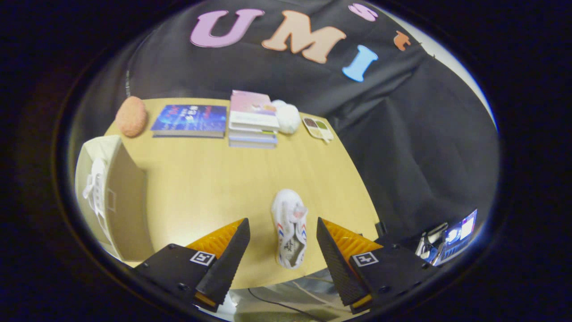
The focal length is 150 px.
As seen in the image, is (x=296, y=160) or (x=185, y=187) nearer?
(x=185, y=187)

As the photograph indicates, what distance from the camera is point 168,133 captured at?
1.088 ft

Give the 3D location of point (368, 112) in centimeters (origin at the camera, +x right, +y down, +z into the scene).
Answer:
(55.2, -43.7, 85.5)

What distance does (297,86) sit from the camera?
26.20 inches

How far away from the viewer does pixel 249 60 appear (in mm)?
478

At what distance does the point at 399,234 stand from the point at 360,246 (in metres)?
1.04

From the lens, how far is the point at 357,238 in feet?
0.31

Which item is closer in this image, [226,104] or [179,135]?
[179,135]

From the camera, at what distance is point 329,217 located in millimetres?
406

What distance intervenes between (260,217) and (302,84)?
2.396ft

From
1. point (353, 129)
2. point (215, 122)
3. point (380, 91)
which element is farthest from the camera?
point (353, 129)

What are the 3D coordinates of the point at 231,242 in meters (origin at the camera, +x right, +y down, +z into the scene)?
(-0.044, 0.066, 0.092)

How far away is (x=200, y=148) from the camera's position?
1.272 feet

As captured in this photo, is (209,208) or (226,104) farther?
(226,104)

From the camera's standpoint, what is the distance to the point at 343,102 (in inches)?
31.16

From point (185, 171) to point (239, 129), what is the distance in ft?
0.69

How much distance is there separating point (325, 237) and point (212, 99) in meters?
0.76

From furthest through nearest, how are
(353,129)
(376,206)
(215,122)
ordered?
1. (353,129)
2. (376,206)
3. (215,122)

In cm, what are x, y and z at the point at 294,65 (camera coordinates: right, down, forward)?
(2.5, -56.1, 55.3)

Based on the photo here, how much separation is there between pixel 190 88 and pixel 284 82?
1.622 feet

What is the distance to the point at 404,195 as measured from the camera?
28.06 inches

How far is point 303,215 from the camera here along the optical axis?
11.47 inches

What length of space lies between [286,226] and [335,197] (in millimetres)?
247
